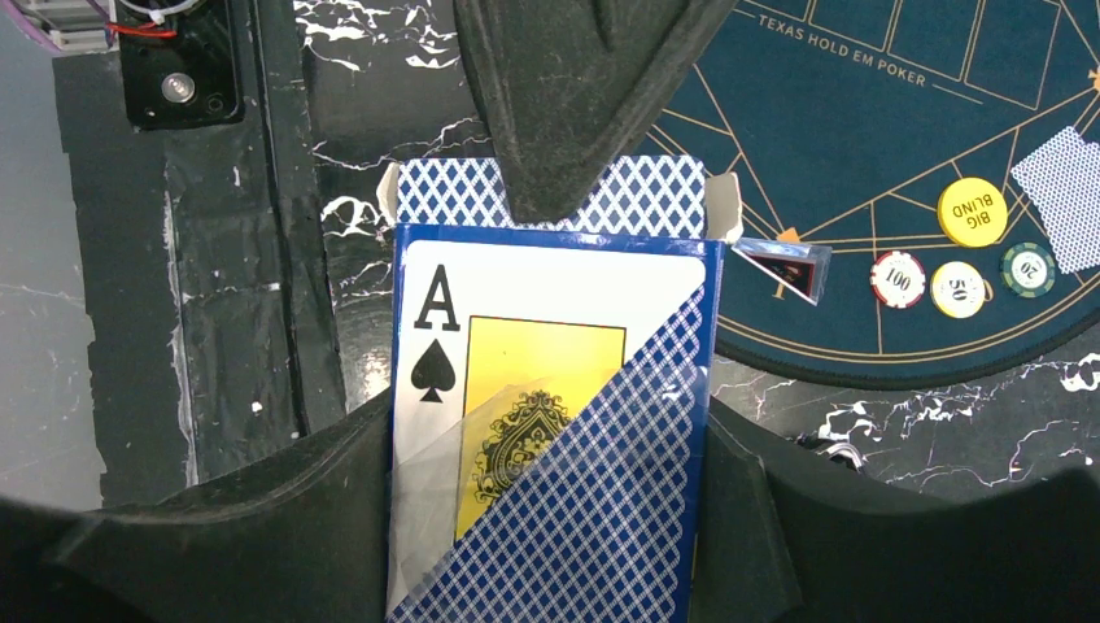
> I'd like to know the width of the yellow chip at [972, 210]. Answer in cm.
Approximately 5.1 cm.
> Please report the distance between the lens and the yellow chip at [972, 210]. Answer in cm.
Approximately 40.0 cm.
